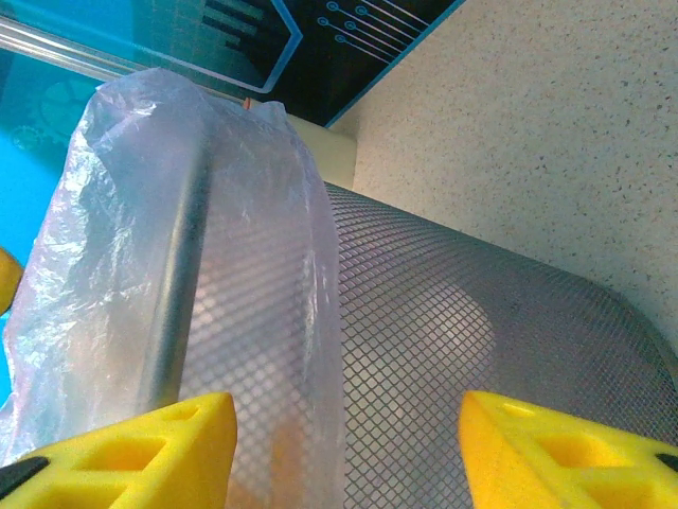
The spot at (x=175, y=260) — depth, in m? 0.114 m
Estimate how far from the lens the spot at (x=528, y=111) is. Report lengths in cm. 38.5 cm
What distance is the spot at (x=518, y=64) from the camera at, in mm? 407 mm
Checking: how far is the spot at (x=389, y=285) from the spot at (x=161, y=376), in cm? 9.2 cm
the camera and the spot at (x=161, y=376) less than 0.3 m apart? Yes
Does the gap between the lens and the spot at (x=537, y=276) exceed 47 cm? No
